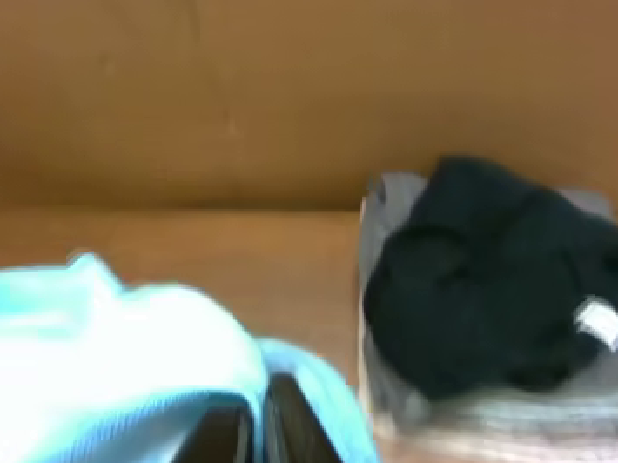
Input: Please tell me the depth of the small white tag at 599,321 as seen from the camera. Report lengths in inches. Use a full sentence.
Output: Measured from the camera, the small white tag at 599,321 is 19.4 inches away.
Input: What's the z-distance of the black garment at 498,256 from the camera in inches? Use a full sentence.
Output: From the look of it, the black garment at 498,256 is 20.5 inches from the camera.
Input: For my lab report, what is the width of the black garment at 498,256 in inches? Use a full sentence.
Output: The black garment at 498,256 is approximately 8.0 inches in width.
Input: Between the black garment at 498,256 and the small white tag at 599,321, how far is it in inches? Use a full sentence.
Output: In the real scene, the small white tag at 599,321 and the black garment at 498,256 are separated by 3.9 inches, point to point.
